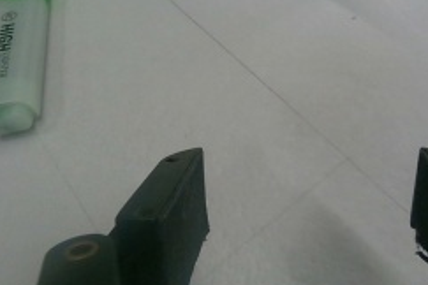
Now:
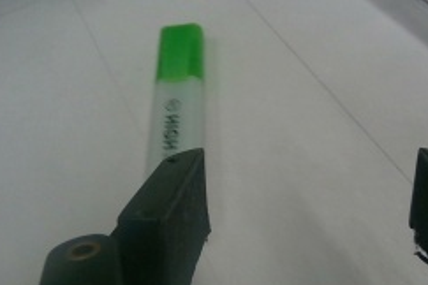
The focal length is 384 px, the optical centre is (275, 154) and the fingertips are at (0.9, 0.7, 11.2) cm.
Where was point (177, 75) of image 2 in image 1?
out of view
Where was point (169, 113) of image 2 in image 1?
[5, 23]
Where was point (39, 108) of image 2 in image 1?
out of view
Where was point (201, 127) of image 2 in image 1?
[43, 44]
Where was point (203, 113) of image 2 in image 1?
[47, 34]
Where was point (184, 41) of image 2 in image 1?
out of view
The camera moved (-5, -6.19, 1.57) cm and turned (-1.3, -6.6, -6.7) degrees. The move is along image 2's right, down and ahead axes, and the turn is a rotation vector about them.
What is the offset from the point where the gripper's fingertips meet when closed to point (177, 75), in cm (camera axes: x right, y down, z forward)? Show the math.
Same point in image 1: out of view, so can't triangulate
Depth ≈ 19.0 cm
Right of the camera = (x − centre x) × depth / focal length = (177 − 275) × 19.0 / 384 = -4.8 cm
Down from the camera = (y − centre y) × depth / focal length = (75 − 154) × 19.0 / 384 = -3.9 cm
From the fingertips = (right, down, depth) − fingertips = (-4.8, -3.9, 19.0) − (0.9, 0.7, 11.2) = (-5.7, -4.6, 7.8) cm
If I closed now, would that point be between the fingertips? no
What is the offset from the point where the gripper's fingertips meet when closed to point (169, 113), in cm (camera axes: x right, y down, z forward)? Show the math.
Same point in image 1: (5, 23)
Lens distortion: small
Corrected for the turn = (5, 23) rotated by (1.3, 6.6, 6.7) degrees = (80, -4)
Parallax in y = -4 − 113 = -117 px
Pixels from centre = -4 − 154 = -158 px
Depth = (focal length × move down − pixels from centre × move ahead) / parallax = (384 × (-6.19) − (-158) × 1.57) / (-117) = (-2376.96 − (-248.06)) / (-117) = -2128.9 / (-117) = 18.2 cm
Right of the camera = (x − centre x) × depth / focal length = (169 − 275) × 18.2 / 384 = -5.0 cm
Down from the camera = (y − centre y) × depth / focal length = (113 − 154) × 18.2 / 384 = -1.9 cm
From the fingertips = (right, down, depth) − fingertips = (-5.0, -1.9, 18.2) − (0.9, 0.7, 11.2) = (-5.9, -2.6, 7.0) cm
If I closed now, would that point be between the fingertips? no
